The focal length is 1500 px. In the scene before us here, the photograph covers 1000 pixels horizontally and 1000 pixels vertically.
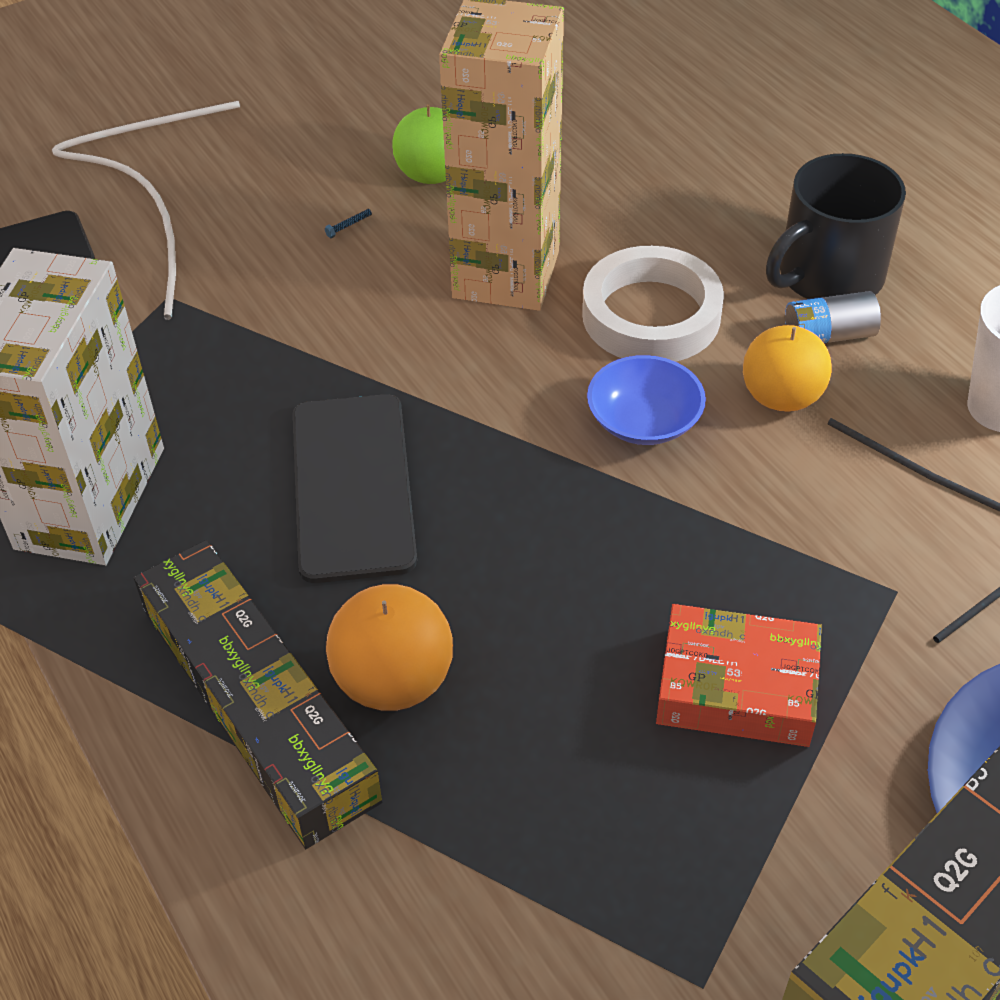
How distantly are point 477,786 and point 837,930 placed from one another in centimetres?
32.8

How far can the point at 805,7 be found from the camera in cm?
138.4

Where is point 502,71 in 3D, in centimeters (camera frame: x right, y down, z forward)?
(0.2, -27.8, 97.0)

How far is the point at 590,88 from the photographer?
1.31 m

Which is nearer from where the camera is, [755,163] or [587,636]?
[587,636]

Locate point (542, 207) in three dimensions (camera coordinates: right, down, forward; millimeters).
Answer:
(30, -206, 1053)

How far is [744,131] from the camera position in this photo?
4.142ft

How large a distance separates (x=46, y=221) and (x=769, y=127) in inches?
23.65

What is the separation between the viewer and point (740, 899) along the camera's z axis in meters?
0.81

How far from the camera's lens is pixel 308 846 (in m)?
0.84

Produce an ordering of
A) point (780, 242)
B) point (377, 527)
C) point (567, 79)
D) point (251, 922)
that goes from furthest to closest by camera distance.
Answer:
point (567, 79) > point (780, 242) > point (377, 527) > point (251, 922)

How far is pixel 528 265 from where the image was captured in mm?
1090

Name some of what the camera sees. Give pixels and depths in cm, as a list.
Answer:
- mug (833, 242): 107.8 cm

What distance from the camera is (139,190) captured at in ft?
4.01

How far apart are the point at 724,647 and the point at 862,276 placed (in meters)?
0.36

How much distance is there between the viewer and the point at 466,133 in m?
1.01

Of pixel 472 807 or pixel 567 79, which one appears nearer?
pixel 472 807

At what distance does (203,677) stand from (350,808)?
0.383 ft
